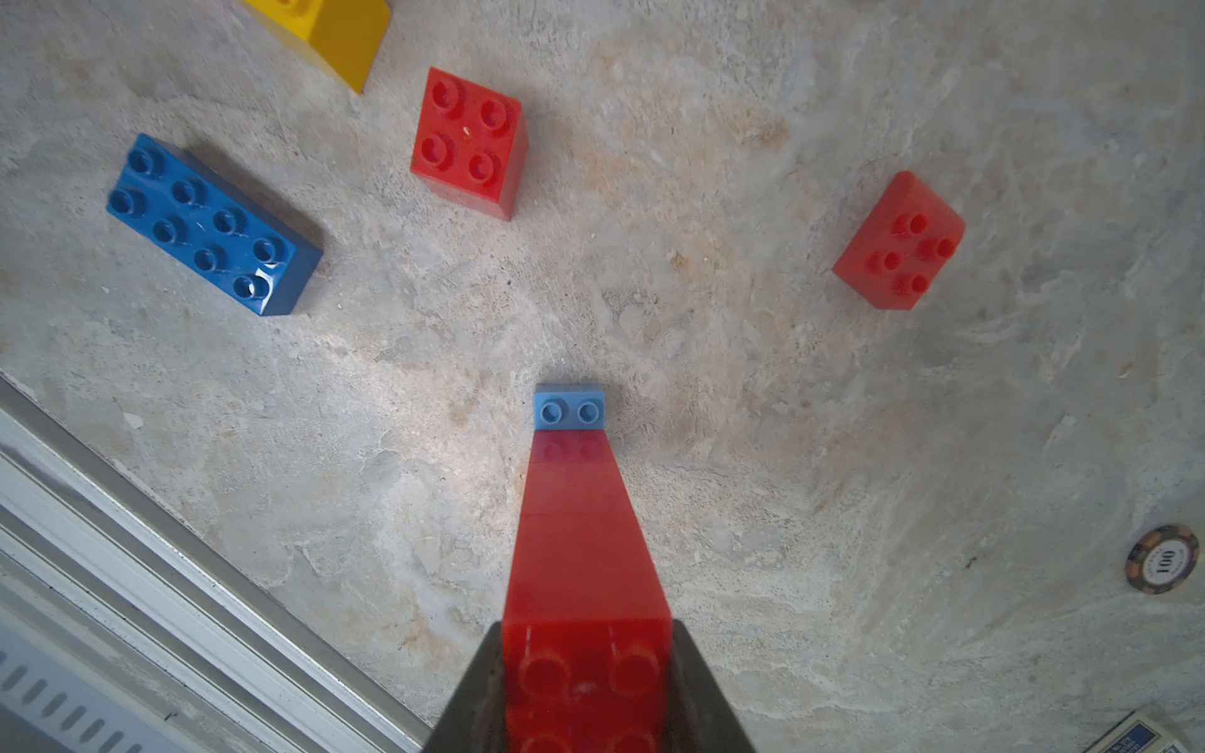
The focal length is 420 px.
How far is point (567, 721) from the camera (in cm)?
7.7
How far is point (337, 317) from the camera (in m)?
0.183
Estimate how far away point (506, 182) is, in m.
0.148
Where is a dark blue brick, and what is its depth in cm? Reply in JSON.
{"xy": [198, 218], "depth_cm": 15.4}
